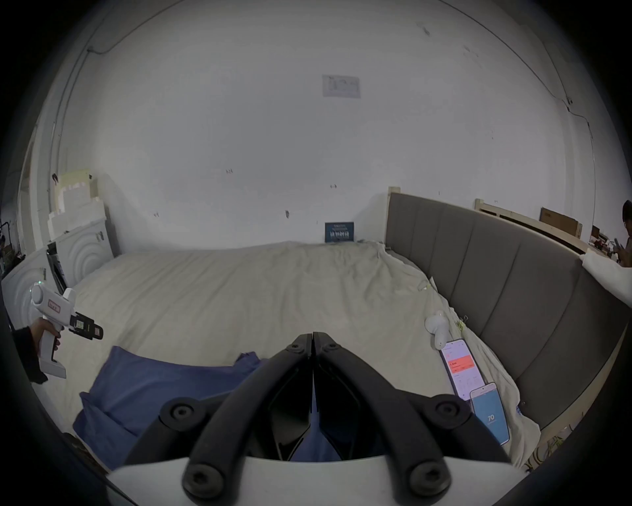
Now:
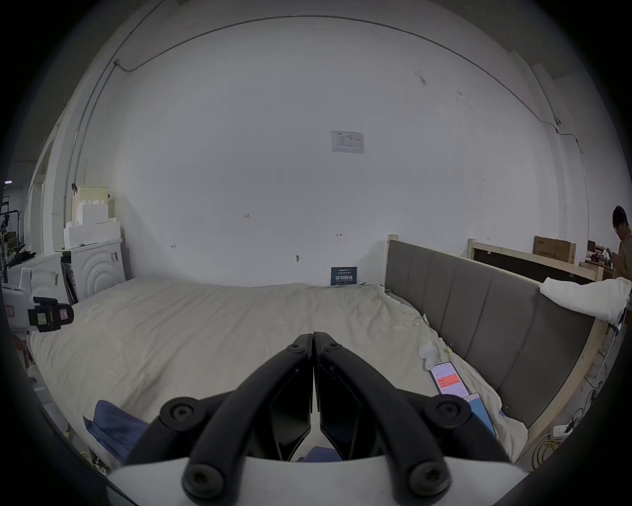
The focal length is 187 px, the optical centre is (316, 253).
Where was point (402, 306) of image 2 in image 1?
[405, 267]
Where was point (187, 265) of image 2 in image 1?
[171, 232]
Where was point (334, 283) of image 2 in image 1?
[328, 240]
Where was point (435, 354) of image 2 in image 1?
[446, 329]
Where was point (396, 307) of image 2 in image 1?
[398, 268]
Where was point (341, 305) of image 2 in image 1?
[335, 264]
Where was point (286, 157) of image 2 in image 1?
[271, 104]
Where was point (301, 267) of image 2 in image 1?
[292, 225]
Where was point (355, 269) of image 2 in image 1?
[351, 224]
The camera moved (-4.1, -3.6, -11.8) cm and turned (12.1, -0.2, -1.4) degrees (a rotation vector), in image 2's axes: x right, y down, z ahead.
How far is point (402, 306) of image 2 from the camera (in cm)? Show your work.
Match in image 1: (405, 267)
Lens distortion: too large to triangulate
Depth ≈ 75.8 cm
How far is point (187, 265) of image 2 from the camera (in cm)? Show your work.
Match in image 1: (171, 232)
Lens distortion: too large to triangulate
Depth ≈ 118.1 cm
